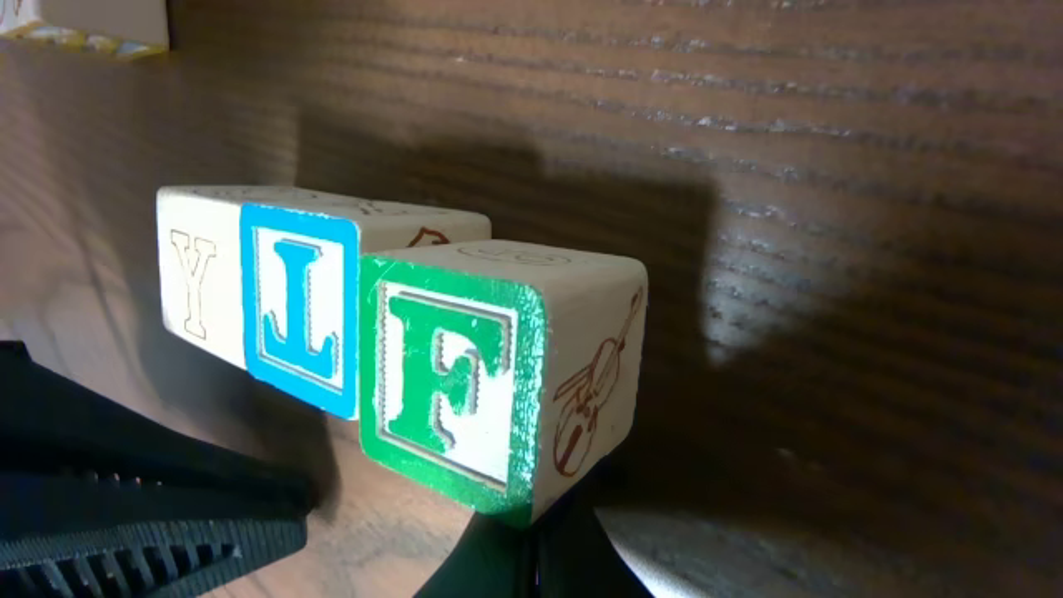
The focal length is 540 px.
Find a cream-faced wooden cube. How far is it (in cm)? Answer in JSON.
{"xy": [504, 321], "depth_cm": 6.0}
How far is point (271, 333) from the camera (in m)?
0.087
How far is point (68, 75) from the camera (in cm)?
19.1
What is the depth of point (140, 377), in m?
0.194
